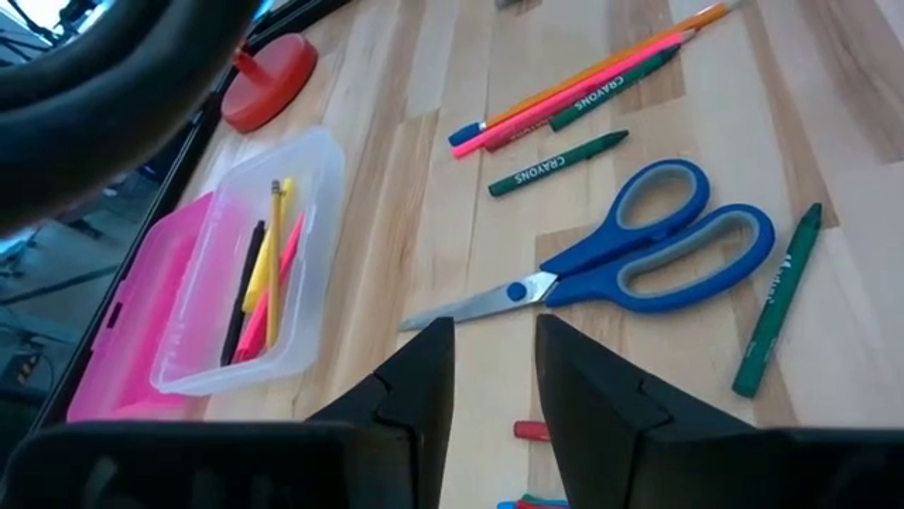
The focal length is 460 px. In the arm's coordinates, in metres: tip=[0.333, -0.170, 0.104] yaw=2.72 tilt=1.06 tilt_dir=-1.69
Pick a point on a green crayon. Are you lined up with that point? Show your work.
Green crayon: pixel (773, 313)
Spot straight below the gripper: (606, 446)
Offset right in the image ~ 0.075 m
Offset up in the image ~ 0.039 m
Image right, in the arm's axes = (cos(yaw), sin(yaw)) = (cos(2.72), sin(2.72)) = (-0.912, 0.409)
Image up, in the arm's axes = (-sin(yaw), cos(yaw)) = (-0.409, -0.912)
Move = offset right * image right + offset up * image up = 0.075 * (-0.912, 0.409) + 0.039 * (-0.409, -0.912) = (-0.084, -0.005) m
Target = tip + move = (0.333, -0.170) + (-0.084, -0.005) = (0.249, -0.175) m
Distance to move = sqrt((-0.084)**2 + (-0.005)**2) = 0.084 m
Lined up (within 0.02 m)? 0.084 >= 0.02, so no
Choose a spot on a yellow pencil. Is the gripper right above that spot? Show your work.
Yellow pencil: pixel (274, 185)
Spot straight below the gripper: (606, 446)
Offset right in the image ~ -0.247 m
Offset up in the image ~ 0.250 m
Image right, in the arm's axes = (cos(yaw), sin(yaw)) = (cos(2.72), sin(2.72)) = (-0.912, 0.409)
Image up, in the arm's axes = (-sin(yaw), cos(yaw)) = (-0.409, -0.912)
Move = offset right * image right + offset up * image up = -0.247 * (-0.912, 0.409) + 0.250 * (-0.409, -0.912) = (0.123, -0.329) m
Target = tip + move = (0.333, -0.170) + (0.123, -0.329) = (0.456, -0.499) m
Distance to move = sqrt(0.123**2 + (-0.329)**2) = 0.351 m
Lined up (within 0.02 m)? 0.351 >= 0.02, so no
